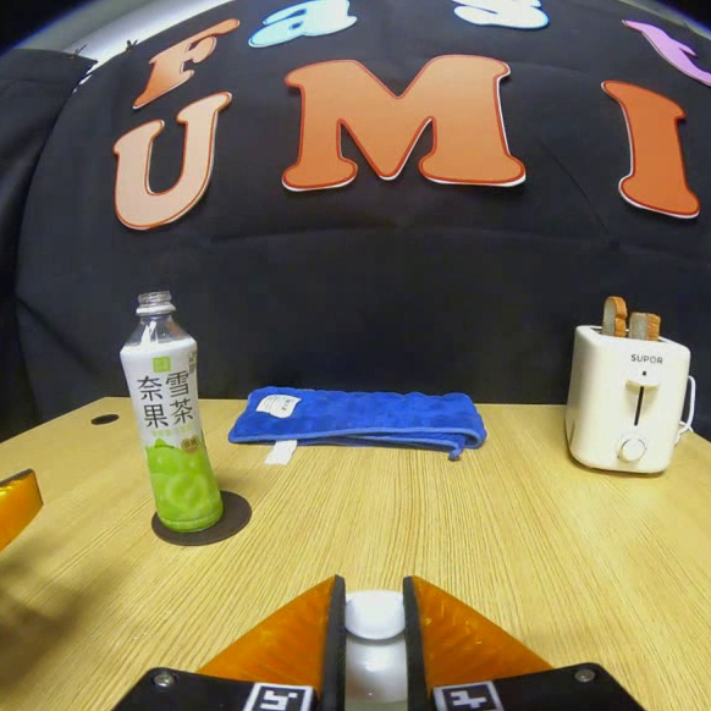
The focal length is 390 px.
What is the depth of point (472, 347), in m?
0.599
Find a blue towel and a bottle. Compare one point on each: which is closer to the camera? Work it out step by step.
Blue towel: at (335, 417), depth ≈ 52.4 cm
Bottle: at (161, 347), depth ≈ 23.7 cm
Depths: 23.7 < 52.4
Closer to the camera: bottle
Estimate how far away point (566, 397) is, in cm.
60.6
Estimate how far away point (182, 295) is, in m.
0.629
